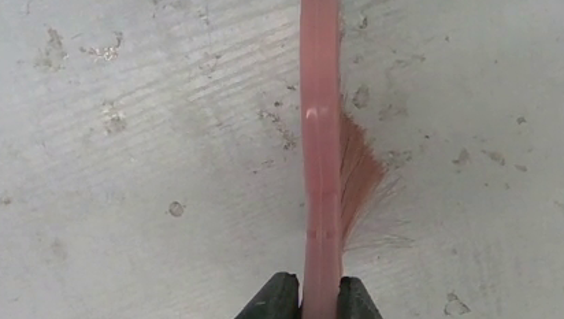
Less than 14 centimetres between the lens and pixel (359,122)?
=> no
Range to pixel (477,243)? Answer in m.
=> 0.278 metres
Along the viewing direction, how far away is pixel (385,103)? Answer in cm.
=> 27.3 centimetres
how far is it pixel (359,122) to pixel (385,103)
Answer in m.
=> 0.015 metres
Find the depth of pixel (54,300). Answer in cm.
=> 28.7 centimetres
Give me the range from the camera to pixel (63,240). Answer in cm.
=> 28.4 centimetres
